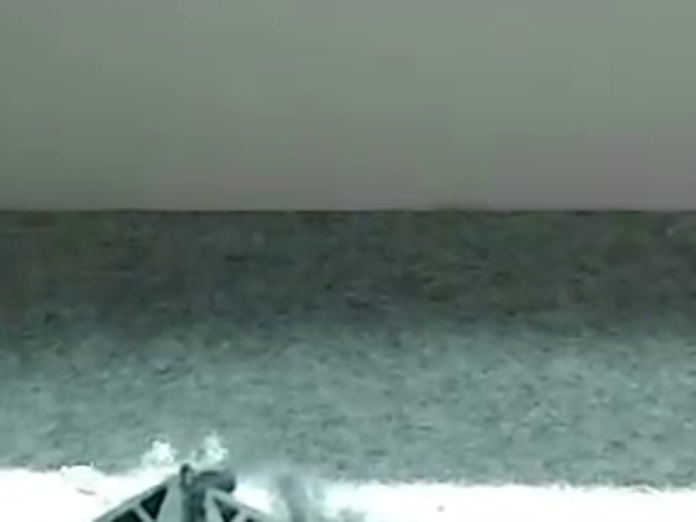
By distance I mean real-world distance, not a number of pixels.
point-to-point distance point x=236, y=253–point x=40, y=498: 15.7 cm
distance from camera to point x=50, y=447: 34.1 cm
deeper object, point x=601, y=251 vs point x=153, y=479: Point x=601, y=251
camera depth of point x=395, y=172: 47.7 cm
